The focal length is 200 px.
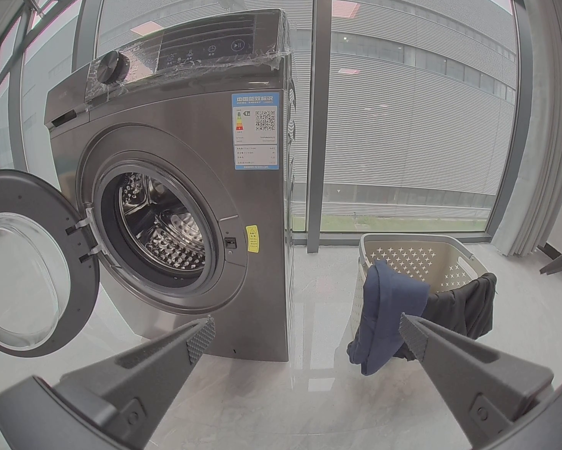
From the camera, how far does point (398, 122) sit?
0.892 meters

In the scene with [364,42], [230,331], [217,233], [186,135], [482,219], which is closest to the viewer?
[186,135]

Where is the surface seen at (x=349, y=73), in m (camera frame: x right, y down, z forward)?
(0.326, -0.765, 0.810)

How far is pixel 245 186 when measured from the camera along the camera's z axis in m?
0.304

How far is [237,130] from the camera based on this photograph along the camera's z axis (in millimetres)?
266

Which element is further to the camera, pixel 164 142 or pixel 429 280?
pixel 429 280

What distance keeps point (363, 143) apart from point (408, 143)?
274 millimetres

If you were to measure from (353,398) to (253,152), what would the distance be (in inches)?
26.61

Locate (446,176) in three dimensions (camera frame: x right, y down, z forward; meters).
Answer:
(1.045, -0.308, 0.991)

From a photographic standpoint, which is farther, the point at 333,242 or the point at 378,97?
the point at 333,242

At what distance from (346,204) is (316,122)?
523 millimetres

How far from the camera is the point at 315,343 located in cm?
63.0

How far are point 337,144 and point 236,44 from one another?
881 millimetres

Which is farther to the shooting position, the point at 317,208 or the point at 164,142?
the point at 317,208

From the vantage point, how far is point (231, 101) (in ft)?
0.809

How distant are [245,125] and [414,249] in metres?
0.653

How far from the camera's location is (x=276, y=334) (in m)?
0.483

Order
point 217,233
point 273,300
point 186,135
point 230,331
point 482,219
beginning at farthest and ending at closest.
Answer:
point 482,219
point 230,331
point 273,300
point 217,233
point 186,135

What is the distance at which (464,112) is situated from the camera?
79.2 centimetres

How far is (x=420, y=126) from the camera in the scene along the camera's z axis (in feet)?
2.897

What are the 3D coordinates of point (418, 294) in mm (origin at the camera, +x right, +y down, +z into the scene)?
(287, 150, 349)

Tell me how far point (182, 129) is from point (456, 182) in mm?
1499

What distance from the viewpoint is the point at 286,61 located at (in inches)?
8.85
